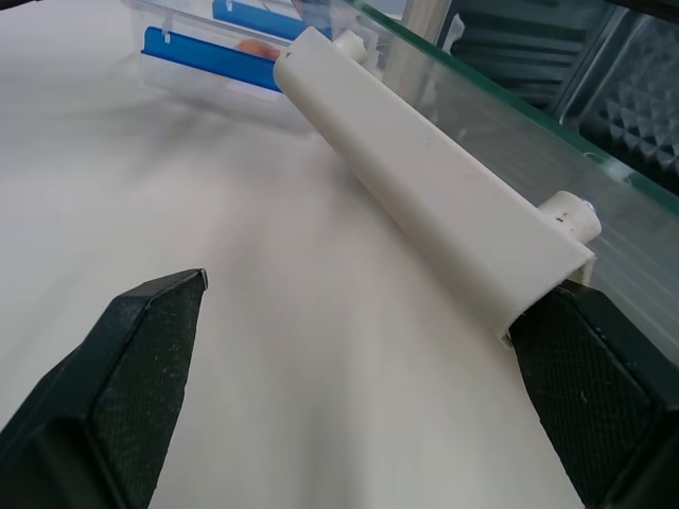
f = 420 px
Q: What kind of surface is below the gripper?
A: It is a plain, smooth white surface.
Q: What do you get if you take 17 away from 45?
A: Taking 17 away from 45 leaves 28.
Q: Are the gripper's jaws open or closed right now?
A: The jaws are open, with a wide gap between them.
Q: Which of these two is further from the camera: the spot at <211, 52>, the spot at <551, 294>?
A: spot at <211, 52>
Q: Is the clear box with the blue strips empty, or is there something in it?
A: It doesn't look empty, as something orange-brown can be seen through its clear side.
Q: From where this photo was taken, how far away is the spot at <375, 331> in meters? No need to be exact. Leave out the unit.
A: 0.21
